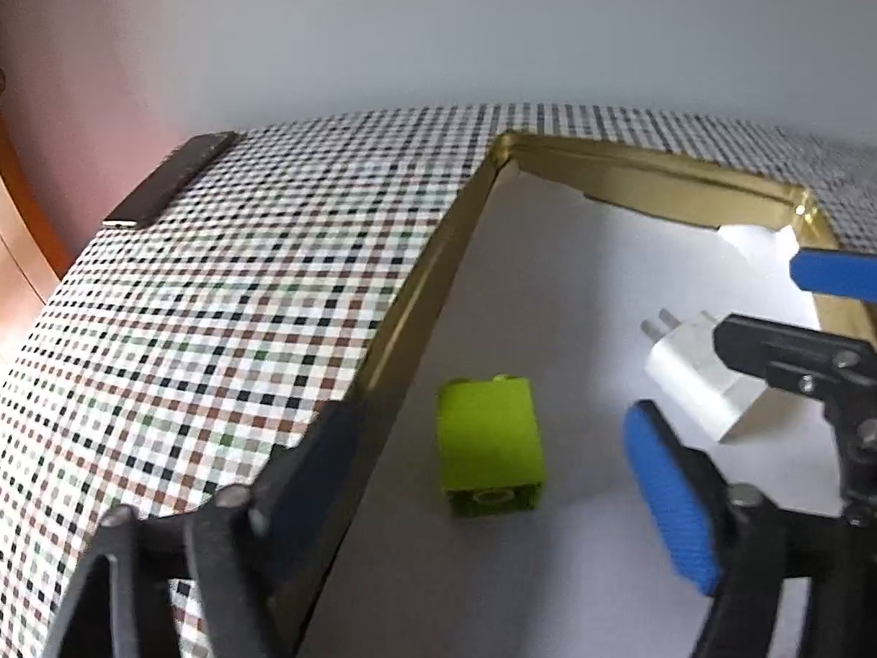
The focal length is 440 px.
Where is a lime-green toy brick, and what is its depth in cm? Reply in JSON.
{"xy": [491, 454], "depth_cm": 12.4}
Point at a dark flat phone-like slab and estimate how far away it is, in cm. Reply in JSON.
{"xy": [173, 178], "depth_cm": 32.5}
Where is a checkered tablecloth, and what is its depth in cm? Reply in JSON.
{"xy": [227, 319], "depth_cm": 21.2}
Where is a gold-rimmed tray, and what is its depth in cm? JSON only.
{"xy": [428, 296], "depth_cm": 17.6}
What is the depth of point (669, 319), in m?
0.200
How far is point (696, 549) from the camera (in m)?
0.062
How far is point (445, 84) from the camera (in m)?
0.408
